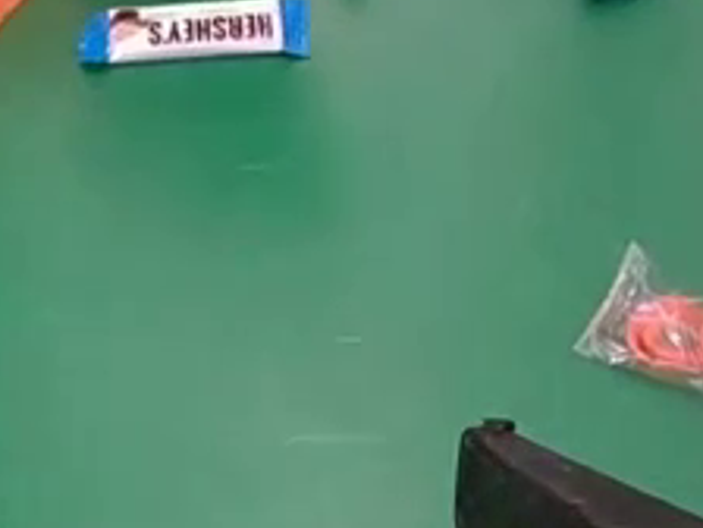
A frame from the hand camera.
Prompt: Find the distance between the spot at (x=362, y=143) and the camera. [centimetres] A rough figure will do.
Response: About 39 centimetres

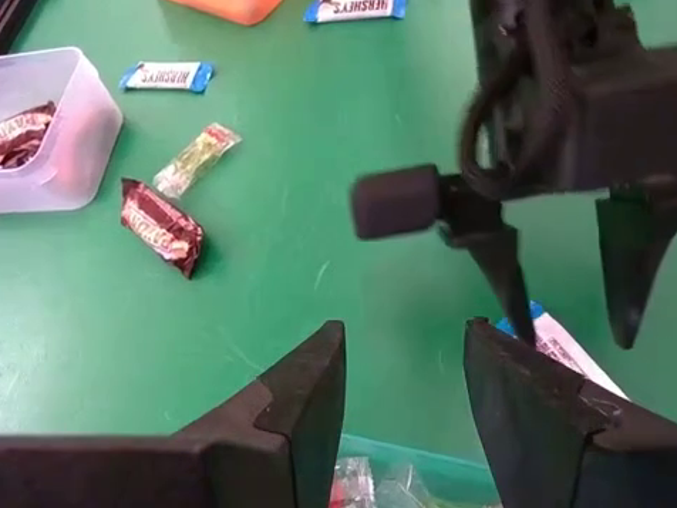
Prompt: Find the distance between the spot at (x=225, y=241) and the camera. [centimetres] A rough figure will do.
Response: About 35 centimetres

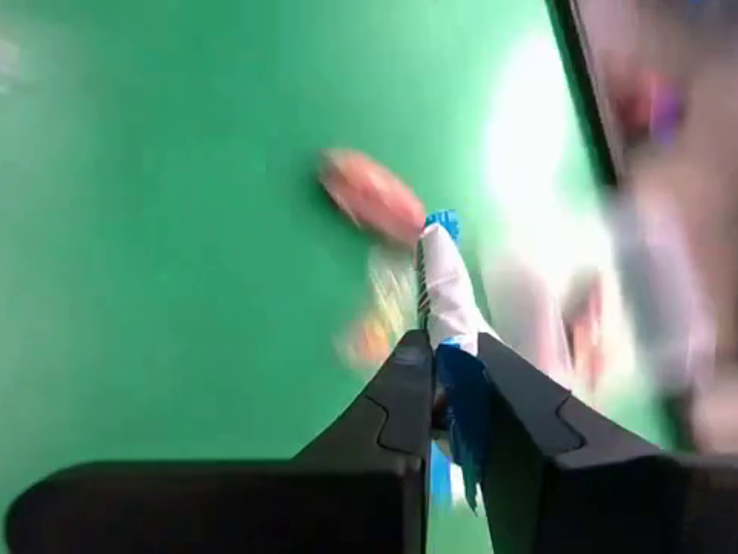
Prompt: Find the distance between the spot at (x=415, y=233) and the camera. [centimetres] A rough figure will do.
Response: About 32 centimetres

